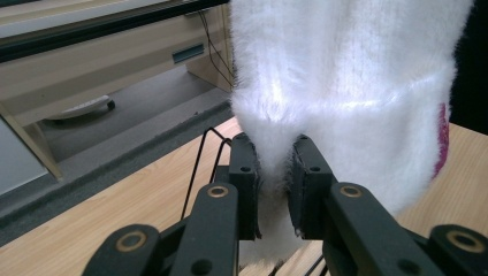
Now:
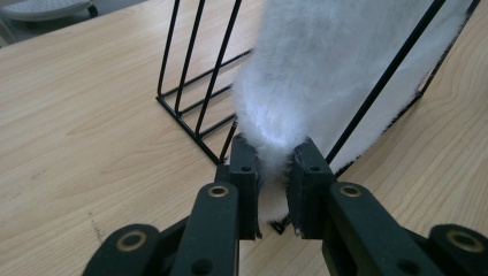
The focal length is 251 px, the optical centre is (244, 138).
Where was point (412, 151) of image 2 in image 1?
out of view
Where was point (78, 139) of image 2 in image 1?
out of view
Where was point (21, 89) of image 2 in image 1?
[70, 260]
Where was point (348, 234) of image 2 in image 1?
on the gripper
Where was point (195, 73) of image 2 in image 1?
hidden
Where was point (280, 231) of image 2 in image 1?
out of view
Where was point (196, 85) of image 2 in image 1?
hidden
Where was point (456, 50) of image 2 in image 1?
hidden
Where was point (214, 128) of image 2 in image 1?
out of view
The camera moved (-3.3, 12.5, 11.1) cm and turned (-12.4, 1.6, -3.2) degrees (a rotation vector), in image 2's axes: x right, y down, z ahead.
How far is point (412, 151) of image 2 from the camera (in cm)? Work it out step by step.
Match in image 1: out of view, so can't triangulate
Estimated depth ≈ 19.9 cm
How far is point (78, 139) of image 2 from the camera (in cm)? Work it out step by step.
Match in image 1: out of view, so can't triangulate
Estimated depth ≈ 20.5 cm
